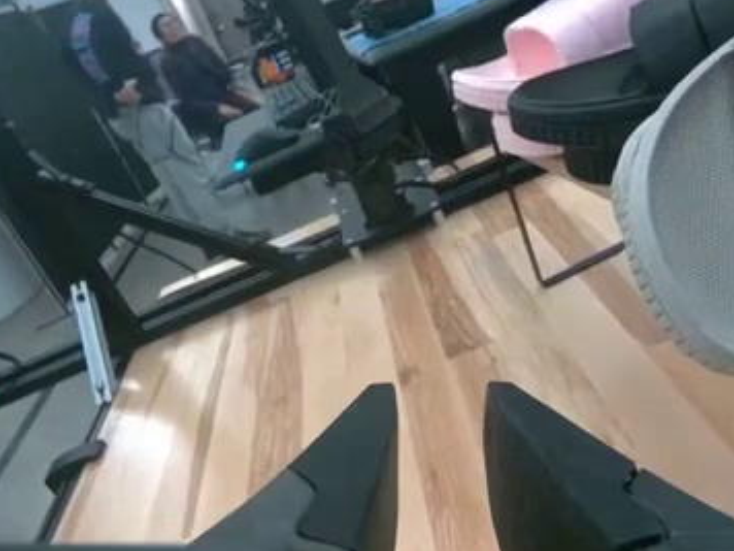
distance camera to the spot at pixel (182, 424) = 63.4 centimetres
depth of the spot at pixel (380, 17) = 123.6 centimetres
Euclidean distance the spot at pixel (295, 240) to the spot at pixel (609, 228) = 41.7 centimetres
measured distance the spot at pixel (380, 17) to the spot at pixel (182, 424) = 88.2 centimetres
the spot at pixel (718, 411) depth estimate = 39.0 centimetres
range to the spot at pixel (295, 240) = 89.1 centimetres
